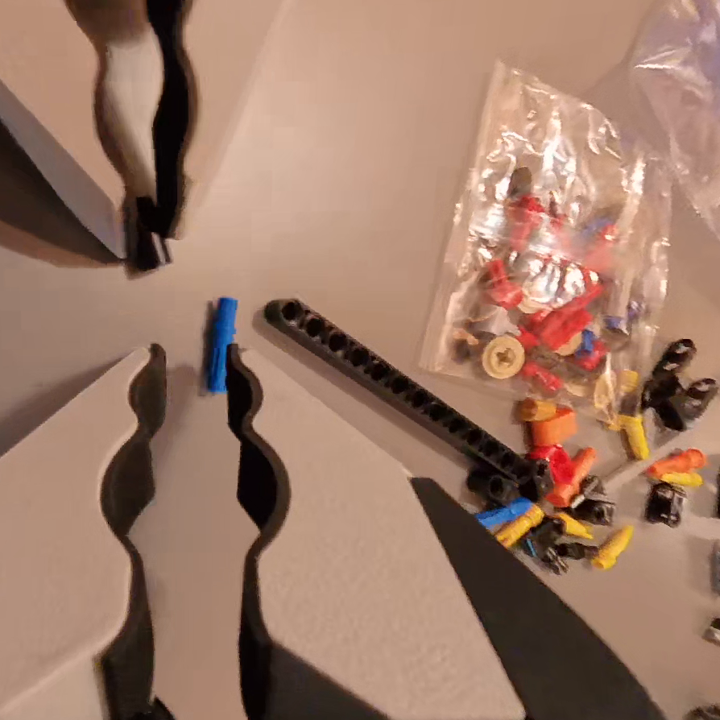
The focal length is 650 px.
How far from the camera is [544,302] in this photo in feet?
0.726

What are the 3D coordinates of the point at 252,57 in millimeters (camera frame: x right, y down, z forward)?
(-21, -53, 120)

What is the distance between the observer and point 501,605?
80 mm

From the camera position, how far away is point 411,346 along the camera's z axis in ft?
0.658

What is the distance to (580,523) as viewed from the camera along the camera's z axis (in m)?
0.243

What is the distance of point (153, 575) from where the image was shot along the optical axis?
0.502ft

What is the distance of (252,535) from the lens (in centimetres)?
17.0

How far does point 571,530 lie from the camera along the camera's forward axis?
23.8cm

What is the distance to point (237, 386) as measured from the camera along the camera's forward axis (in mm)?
122

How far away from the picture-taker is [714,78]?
0.260 metres

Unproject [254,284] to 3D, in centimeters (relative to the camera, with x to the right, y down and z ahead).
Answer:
(-2.9, -1.9, 16.9)
